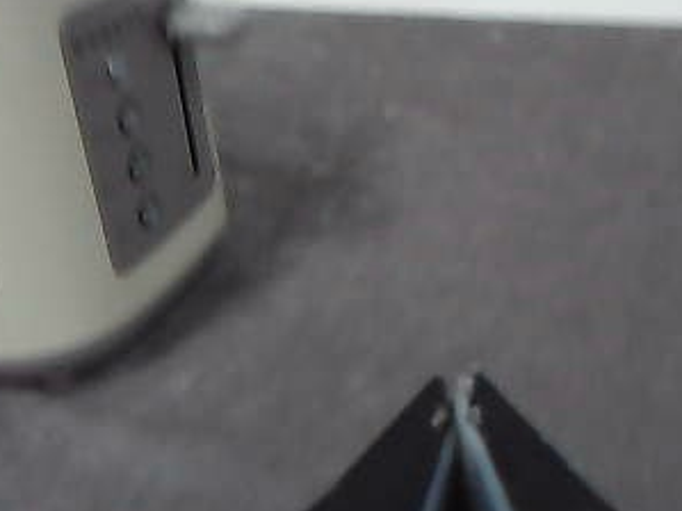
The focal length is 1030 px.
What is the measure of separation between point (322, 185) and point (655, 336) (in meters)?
0.215

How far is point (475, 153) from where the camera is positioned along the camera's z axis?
584mm

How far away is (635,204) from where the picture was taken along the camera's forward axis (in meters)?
0.520

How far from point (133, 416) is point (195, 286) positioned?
0.092 m

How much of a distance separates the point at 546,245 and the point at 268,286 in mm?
134

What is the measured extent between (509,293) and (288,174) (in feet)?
0.573

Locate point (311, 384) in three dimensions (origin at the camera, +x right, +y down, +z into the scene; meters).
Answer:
(-0.011, 0.052, 0.419)

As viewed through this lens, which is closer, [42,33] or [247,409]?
[42,33]

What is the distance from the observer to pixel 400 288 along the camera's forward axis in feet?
1.551

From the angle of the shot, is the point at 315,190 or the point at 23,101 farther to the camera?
the point at 315,190

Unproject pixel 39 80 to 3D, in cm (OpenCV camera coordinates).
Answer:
(-10.2, -6.0, 36.5)

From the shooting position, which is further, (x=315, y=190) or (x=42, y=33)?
(x=315, y=190)

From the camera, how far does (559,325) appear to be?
436mm

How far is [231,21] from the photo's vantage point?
16.09 inches

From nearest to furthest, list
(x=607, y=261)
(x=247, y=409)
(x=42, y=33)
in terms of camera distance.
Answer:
(x=42, y=33) < (x=247, y=409) < (x=607, y=261)

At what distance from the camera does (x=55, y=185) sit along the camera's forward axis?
384 mm

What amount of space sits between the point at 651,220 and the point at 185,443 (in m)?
0.254

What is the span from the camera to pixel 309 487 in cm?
36.9

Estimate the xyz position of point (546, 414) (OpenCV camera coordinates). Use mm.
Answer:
(78, 60, 387)

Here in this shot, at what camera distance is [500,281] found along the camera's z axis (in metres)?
0.468

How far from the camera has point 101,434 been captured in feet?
1.330

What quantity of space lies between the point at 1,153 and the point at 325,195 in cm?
21.8

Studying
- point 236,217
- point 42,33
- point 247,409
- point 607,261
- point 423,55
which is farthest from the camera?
point 423,55
